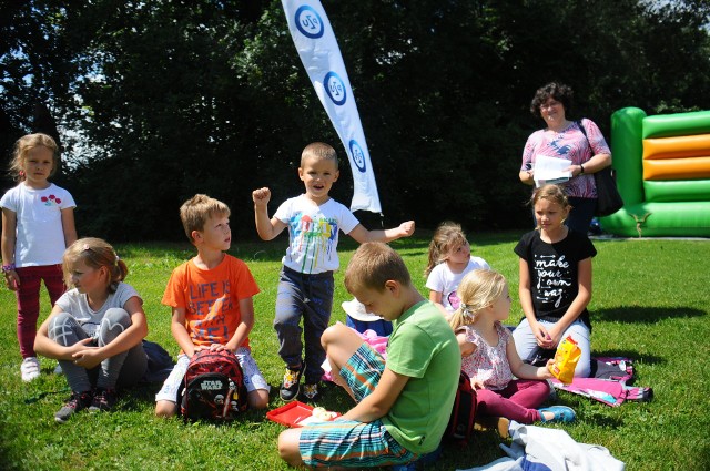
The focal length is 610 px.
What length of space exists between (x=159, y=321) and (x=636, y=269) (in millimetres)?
6340

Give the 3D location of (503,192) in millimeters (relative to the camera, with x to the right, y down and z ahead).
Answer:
(4562, -1333, 18859)

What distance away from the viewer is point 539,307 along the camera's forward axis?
457 cm

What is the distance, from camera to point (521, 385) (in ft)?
12.0

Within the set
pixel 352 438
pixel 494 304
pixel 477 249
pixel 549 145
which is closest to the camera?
pixel 352 438

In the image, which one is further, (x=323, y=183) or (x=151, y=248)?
(x=151, y=248)

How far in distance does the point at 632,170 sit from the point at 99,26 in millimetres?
12645

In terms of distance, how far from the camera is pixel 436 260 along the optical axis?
4.74m

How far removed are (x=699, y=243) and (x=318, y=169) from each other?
31.4 feet

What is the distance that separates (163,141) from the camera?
615 inches

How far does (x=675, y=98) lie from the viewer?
73.7ft

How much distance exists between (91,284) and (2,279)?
21.2 feet

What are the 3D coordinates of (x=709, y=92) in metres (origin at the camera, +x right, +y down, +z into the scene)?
(13.54, -5.47, 23.39)

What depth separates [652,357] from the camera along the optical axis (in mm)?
4555

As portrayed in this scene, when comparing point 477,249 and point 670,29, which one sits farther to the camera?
point 670,29

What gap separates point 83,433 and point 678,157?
1183 centimetres

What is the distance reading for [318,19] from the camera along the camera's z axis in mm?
4844

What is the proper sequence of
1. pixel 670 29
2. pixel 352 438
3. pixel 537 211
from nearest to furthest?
pixel 352 438
pixel 537 211
pixel 670 29

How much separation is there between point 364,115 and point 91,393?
1371 cm

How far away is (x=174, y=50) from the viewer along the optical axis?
47.9ft

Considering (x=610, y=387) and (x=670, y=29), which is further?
(x=670, y=29)

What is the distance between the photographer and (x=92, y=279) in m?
3.86

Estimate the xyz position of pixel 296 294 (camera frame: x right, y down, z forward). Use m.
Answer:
(-0.38, 0.38, 4.01)
